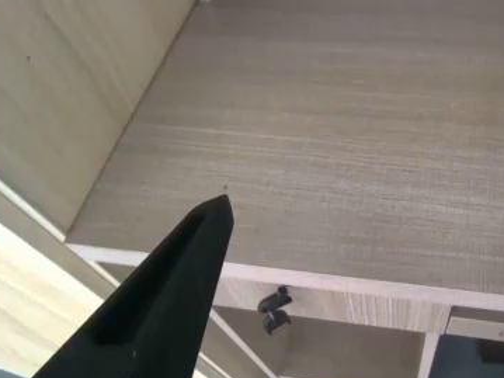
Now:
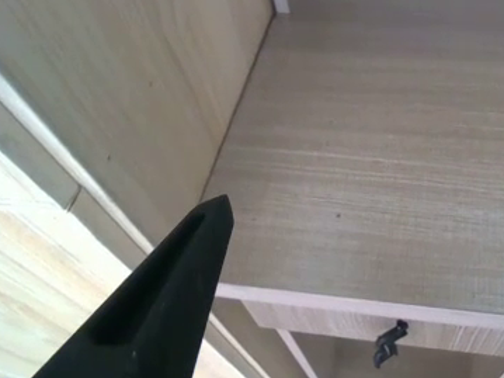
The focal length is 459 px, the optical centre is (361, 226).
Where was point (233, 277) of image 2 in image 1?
[120, 243]
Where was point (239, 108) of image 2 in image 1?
[150, 90]
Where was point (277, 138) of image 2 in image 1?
[180, 117]
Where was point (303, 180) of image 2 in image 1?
[198, 155]
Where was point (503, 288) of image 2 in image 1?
[367, 254]
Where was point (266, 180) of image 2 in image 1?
[163, 155]
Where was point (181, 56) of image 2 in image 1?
[69, 35]
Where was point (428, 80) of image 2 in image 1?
[331, 63]
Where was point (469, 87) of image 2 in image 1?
[368, 70]
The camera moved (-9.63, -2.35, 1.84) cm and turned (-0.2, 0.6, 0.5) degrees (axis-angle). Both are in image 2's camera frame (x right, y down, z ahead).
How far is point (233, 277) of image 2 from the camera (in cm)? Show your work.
Same point in image 1: (120, 243)
Lens distortion: small
With the camera's turn undone = (120, 243) rotated by (0.2, -0.6, -0.5) degrees = (114, 244)
Disparity in x = 114 - 233 = -119 px
Pixels from centre = 114 - 361 = -247 px
Depth = (focal length × move right - pixels from centre × move ahead) / disparity = (459 × (-9.63) - (-247) × 1.84) / (-119) = (-4420.17 - (-454.48)) / (-119) = -3965.69 / (-119) = 33.3 cm
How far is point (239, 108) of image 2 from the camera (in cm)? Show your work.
Same point in image 1: (150, 90)
Lens distortion: small
With the camera's turn undone = (150, 90) rotated by (0.2, -0.6, -0.5) degrees = (143, 89)
Disparity in x = 143 - 239 = -96 px
Pixels from centre = 143 - 361 = -218 px
Depth = (focal length × move right - pixels from centre × move ahead) / disparity = (459 × (-9.63) - (-218) × 1.84) / (-96) = (-4420.17 - (-401.12)) / (-96) = -4019.05 / (-96) = 41.9 cm
